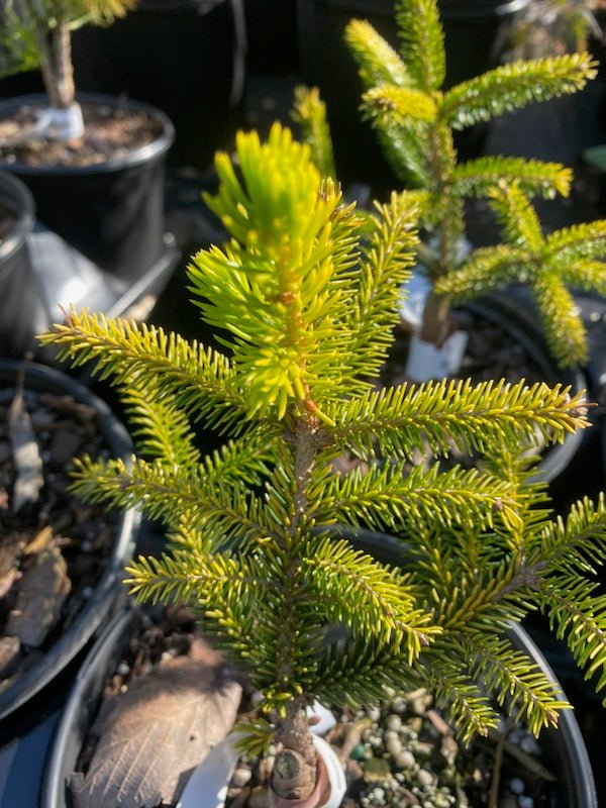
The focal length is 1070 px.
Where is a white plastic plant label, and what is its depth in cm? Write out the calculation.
Location: (435, 358)
Edges: (406, 370), (466, 344)
Apparent size = sqrt((466 - 406)^2 + (370 - 344)^2) = 65 px
Real size ≈ 3.7 cm
Distance from the camera = focal length * real size / apparent size = 1070 * 3.7 / 65 = 60.9 cm
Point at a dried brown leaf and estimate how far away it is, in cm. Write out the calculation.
Location: (24, 453)
Edges: (18, 387), (28, 501)
Apparent size = sqrt((28 - 18)^2 + (501 - 387)^2) = 114 px
Real size ≈ 6.0 cm
Distance from the camera = focal length * real size / apparent size = 1070 * 6.0 / 114 = 56.3 cm
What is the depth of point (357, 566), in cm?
36.9
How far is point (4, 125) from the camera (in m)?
0.812
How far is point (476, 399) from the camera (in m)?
0.356
